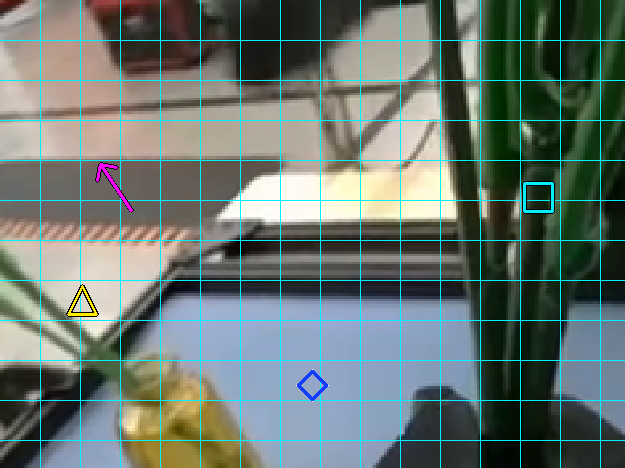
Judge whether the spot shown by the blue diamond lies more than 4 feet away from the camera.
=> Nope
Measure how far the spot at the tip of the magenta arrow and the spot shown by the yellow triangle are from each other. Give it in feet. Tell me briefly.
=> 3 feet or so.
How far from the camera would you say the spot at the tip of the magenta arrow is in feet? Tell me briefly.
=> Close to 12 feet.
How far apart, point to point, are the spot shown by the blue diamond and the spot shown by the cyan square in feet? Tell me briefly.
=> Just about 2 feet.
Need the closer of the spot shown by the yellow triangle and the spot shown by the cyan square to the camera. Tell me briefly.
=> The spot shown by the cyan square, it seems.
